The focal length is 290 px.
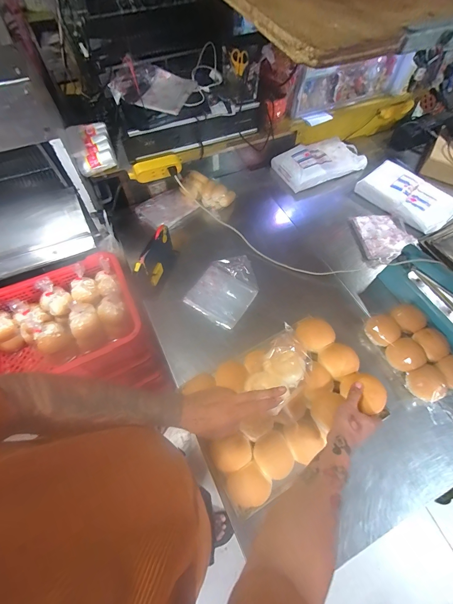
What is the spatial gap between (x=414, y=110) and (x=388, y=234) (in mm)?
779

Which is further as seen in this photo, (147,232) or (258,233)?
(258,233)

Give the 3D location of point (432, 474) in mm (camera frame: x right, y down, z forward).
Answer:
(488, 409, 679)

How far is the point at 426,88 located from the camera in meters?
1.14

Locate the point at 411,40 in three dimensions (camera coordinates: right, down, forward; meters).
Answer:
(0.110, -0.156, 0.170)

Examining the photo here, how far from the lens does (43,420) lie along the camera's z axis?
38.0 cm

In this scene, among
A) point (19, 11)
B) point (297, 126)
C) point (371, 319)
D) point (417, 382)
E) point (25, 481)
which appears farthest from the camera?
point (19, 11)

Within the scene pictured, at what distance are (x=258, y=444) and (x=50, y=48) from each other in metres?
2.18

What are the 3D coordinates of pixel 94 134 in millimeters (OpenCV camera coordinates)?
(-399, -508, 868)

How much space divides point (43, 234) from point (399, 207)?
126.7cm

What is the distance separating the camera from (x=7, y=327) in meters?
0.93

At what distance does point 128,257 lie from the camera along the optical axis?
42.16 inches

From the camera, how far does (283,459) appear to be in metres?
0.64

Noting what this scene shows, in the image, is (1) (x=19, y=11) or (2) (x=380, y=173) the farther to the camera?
(1) (x=19, y=11)

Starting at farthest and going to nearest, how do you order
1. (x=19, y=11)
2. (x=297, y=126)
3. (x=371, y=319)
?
1. (x=19, y=11)
2. (x=297, y=126)
3. (x=371, y=319)

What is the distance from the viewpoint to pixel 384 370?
80.9 cm

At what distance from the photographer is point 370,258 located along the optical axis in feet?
3.20

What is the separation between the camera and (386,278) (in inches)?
35.80

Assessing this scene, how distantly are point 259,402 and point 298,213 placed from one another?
90.1cm

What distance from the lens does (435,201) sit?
1.04m

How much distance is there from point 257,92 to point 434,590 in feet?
6.39

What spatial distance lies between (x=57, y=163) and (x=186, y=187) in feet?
1.40
